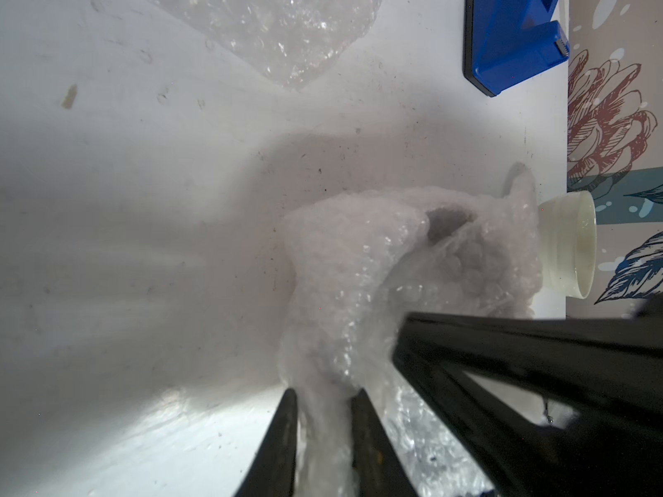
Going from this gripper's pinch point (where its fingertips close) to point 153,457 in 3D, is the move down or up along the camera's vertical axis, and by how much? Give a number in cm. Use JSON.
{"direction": "down", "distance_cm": 2.9}

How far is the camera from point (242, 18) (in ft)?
0.402

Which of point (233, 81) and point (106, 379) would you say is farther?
point (233, 81)

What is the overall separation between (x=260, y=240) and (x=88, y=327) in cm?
7.0

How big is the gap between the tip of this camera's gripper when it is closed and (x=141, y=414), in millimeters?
72

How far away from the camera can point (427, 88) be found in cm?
22.0

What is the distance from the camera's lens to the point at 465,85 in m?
0.262

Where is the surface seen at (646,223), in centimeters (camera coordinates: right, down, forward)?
(53.6, -4.1, 49.0)

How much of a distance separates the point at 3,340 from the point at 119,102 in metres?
0.080

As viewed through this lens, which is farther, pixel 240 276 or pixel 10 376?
pixel 240 276

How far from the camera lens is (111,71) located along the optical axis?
0.094 meters

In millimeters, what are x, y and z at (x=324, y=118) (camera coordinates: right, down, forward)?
(-4, -68, 155)

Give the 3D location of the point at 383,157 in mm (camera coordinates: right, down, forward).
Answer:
(35, -58, 188)

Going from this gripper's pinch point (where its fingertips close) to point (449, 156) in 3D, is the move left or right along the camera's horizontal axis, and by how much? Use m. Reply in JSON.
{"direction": "right", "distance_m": 0.106}

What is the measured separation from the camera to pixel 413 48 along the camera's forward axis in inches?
8.16

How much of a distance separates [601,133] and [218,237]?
2.312 feet

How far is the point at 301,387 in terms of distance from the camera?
0.284 ft

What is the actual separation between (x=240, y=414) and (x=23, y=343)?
85 millimetres

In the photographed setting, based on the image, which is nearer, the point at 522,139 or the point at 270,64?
the point at 270,64

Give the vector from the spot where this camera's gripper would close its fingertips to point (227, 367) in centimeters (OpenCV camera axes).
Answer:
(-4.5, 0.2, 3.1)

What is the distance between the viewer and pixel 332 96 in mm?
158

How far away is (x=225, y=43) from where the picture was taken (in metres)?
0.118

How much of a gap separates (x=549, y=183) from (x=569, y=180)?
0.585 feet

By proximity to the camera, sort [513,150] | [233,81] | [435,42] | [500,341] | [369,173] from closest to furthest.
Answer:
1. [500,341]
2. [233,81]
3. [369,173]
4. [435,42]
5. [513,150]

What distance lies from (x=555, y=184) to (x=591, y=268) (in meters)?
0.178

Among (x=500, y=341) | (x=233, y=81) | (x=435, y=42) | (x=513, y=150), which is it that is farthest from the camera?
(x=513, y=150)

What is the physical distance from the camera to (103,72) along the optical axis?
92 mm
